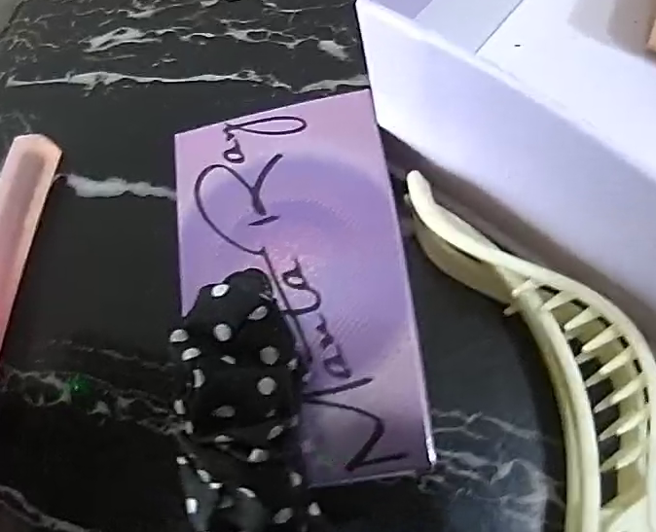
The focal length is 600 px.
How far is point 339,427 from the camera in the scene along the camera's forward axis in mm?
116

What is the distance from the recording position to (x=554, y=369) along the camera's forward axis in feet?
0.389

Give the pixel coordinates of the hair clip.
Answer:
(587,396)

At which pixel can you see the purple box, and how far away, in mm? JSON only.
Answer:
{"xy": [295, 258], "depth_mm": 130}

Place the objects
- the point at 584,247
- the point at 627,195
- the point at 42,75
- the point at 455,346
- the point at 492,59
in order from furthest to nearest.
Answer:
the point at 42,75
the point at 492,59
the point at 455,346
the point at 584,247
the point at 627,195

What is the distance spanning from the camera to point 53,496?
0.445 ft

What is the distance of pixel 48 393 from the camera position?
14.6cm

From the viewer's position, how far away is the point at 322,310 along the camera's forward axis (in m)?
0.125

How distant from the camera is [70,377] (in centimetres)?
14.7

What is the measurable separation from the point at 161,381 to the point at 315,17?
120 millimetres

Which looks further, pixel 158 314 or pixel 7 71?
pixel 7 71

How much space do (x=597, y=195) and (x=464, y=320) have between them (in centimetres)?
4.9

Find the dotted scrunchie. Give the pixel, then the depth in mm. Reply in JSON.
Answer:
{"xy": [254, 453], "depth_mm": 97}

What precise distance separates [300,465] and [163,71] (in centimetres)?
13.4

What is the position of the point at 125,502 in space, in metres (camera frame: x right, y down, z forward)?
(-0.050, 0.057, 0.133)

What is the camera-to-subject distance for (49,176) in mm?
167

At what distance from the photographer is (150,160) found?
16.8cm

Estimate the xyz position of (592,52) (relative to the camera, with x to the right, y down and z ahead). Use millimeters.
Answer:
(76, -64, 155)

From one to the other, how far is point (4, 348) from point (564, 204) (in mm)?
149

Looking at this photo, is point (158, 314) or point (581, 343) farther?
point (158, 314)

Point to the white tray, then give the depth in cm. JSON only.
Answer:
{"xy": [626, 181], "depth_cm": 8.8}
